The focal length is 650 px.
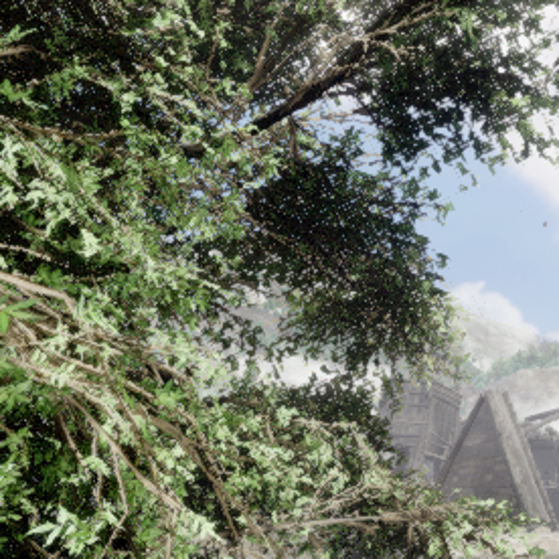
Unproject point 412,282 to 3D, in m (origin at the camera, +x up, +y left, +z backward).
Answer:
(-0.06, -1.41, -6.55)

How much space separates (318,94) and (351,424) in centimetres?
306

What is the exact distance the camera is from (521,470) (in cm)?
1170

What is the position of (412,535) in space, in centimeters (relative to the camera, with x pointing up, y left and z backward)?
(-235, -123, -556)

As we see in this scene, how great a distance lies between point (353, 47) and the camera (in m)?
4.46

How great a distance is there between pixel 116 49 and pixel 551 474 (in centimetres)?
3726

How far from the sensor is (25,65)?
3501 mm

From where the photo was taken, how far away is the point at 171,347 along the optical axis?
2383mm

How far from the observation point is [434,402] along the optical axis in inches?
1384

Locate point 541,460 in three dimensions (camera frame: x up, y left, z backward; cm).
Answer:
(-1094, -1581, -3581)

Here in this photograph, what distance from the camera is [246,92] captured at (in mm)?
2979

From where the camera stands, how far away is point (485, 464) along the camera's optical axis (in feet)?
45.5

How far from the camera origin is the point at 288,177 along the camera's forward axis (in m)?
5.55

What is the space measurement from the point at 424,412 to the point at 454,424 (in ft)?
10.4

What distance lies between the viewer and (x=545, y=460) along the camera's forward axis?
3547 centimetres

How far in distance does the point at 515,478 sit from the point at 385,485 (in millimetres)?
6949

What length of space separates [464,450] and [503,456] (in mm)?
3460
